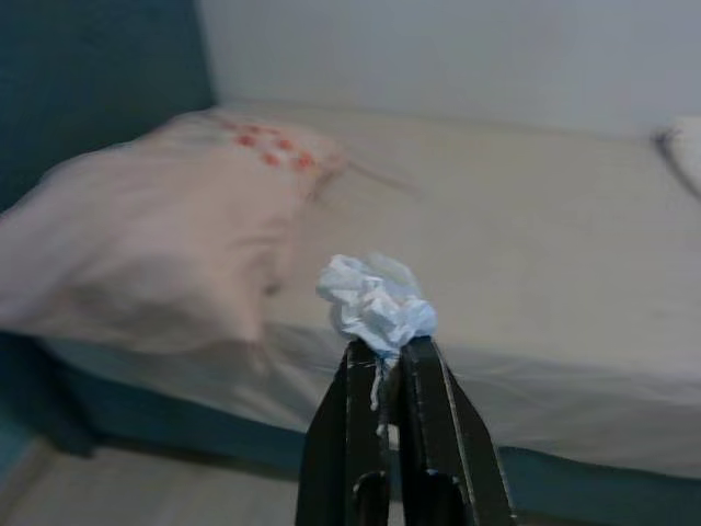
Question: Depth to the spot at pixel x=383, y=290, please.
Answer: roughly 0.101 meters

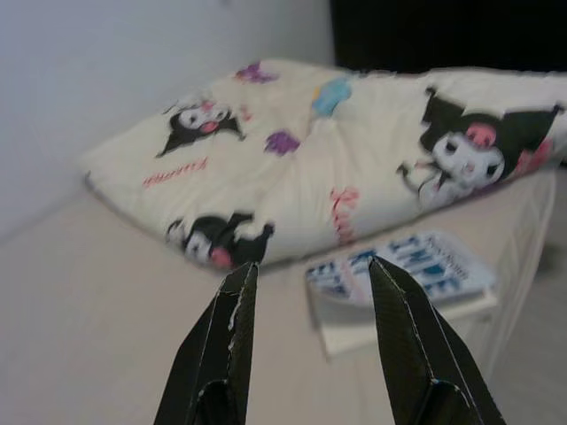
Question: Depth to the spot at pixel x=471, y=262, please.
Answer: roughly 0.423 meters

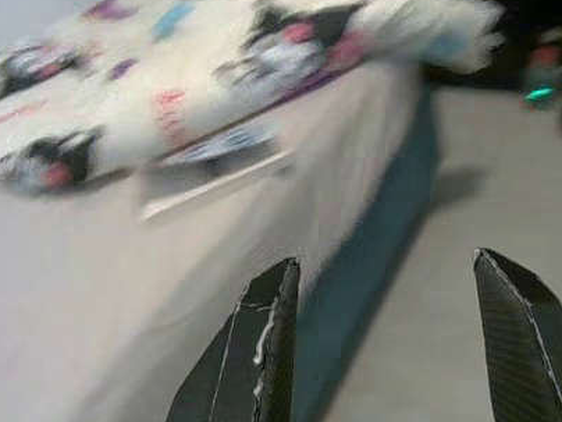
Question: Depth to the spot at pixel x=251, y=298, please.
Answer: roughly 0.096 meters

